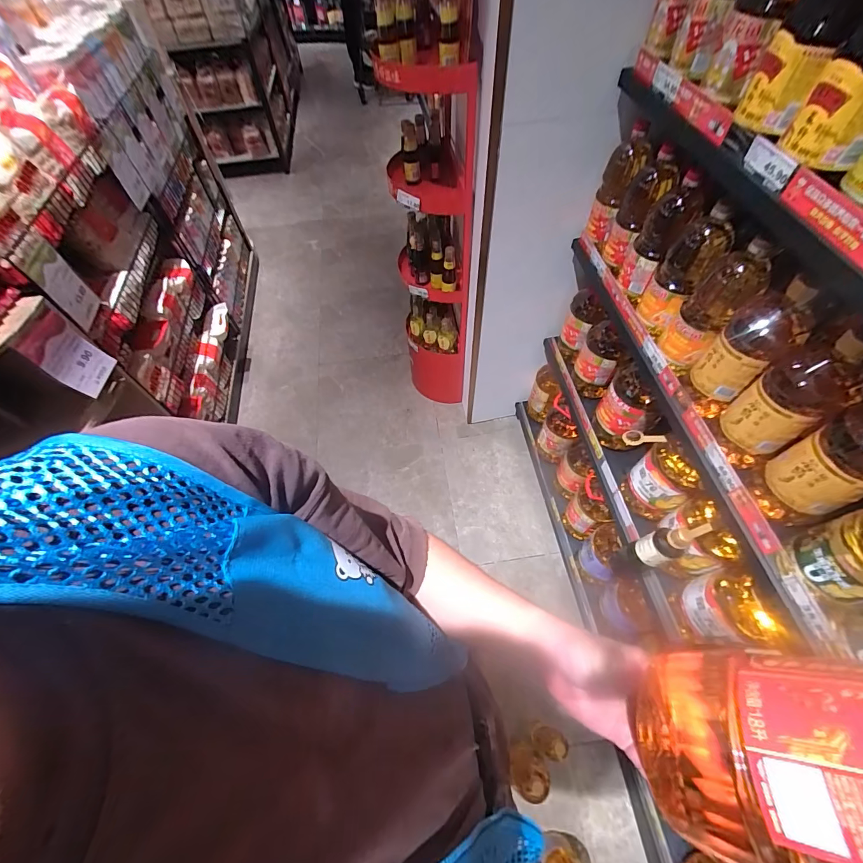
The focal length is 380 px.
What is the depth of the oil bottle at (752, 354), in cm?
67.8
